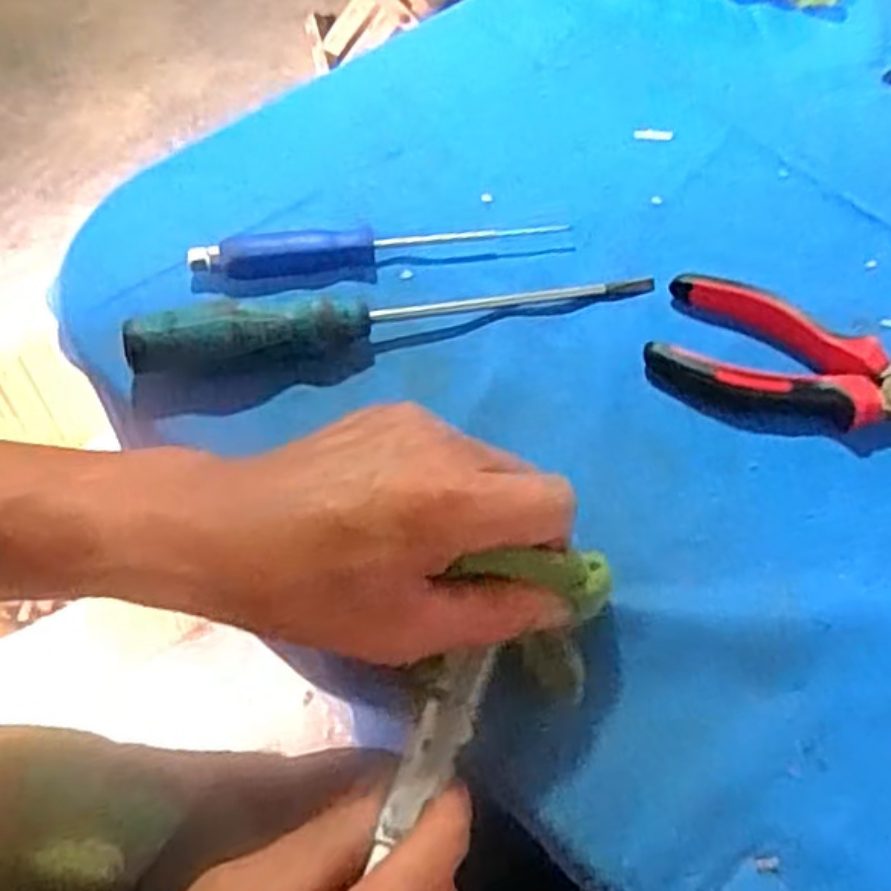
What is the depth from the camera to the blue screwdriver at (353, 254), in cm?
48.3
